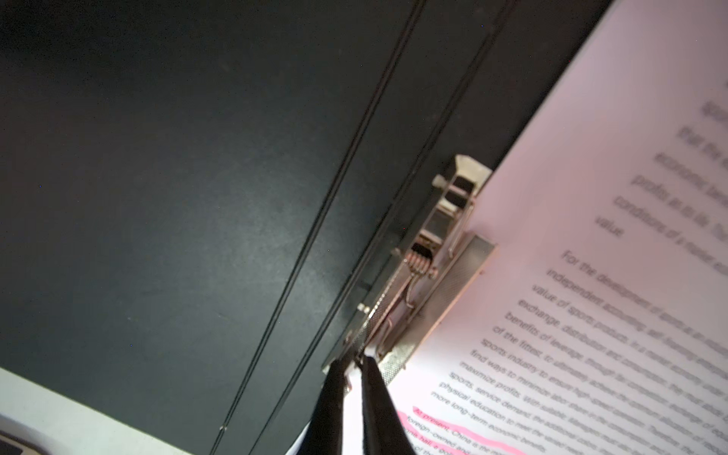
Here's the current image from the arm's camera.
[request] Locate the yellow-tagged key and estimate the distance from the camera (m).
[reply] I don't see a yellow-tagged key.
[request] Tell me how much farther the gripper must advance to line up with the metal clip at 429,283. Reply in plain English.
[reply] Along where the gripper points, the separation between its tips and the metal clip at 429,283 is 0.011m.
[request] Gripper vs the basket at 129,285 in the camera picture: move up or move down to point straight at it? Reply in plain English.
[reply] The camera can't see the basket from here.
